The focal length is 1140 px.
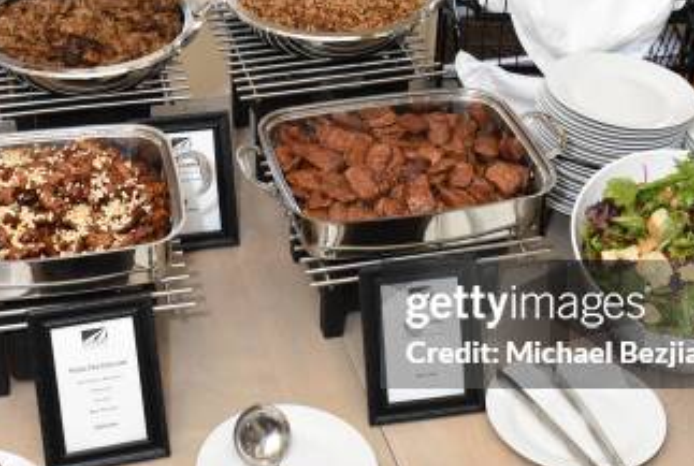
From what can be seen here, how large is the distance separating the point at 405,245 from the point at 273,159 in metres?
0.18

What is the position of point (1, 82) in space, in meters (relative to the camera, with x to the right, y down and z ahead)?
(-0.43, -0.19, 1.37)

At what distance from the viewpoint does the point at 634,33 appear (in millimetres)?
1529

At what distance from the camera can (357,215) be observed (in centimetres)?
118

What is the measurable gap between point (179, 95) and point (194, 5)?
140 millimetres

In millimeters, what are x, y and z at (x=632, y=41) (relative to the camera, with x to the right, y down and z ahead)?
(381, -257, 1545)

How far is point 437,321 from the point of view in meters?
1.15

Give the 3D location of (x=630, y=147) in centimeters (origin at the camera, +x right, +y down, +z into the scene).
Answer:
(33, -10, 137)

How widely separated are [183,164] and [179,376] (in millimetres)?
267

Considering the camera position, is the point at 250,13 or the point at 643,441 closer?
the point at 643,441

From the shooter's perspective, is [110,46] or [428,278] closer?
[428,278]

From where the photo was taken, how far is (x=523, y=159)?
1.27 m

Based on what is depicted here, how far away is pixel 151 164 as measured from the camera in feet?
4.14

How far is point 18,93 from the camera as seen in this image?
137cm

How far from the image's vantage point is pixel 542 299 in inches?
51.2

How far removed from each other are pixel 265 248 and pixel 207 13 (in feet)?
1.04

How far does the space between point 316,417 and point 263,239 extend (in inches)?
12.7

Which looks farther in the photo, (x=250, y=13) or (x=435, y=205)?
(x=250, y=13)

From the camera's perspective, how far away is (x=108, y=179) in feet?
4.01

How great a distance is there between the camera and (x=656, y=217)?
1250 millimetres

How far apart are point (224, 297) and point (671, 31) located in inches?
35.8
